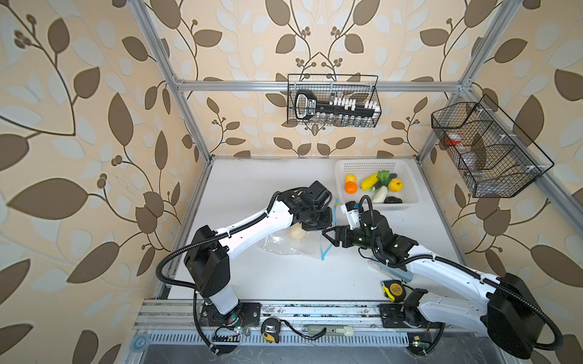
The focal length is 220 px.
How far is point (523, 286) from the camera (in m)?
0.43
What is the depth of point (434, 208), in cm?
102.8
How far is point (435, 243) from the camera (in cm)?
91.8
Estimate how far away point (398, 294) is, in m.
0.77
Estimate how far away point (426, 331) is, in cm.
72.5
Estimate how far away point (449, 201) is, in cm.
104.5
